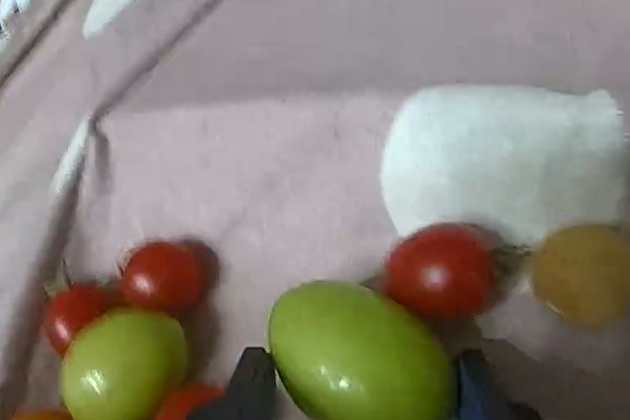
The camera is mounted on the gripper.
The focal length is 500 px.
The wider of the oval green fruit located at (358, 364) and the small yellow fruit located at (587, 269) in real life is the oval green fruit.
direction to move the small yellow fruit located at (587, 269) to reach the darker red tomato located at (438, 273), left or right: left
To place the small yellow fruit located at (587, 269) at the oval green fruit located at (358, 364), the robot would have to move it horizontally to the left in the image.
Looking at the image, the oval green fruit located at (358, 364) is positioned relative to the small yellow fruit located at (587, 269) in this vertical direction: down.
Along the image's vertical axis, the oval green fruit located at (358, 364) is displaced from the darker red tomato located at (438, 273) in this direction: down.
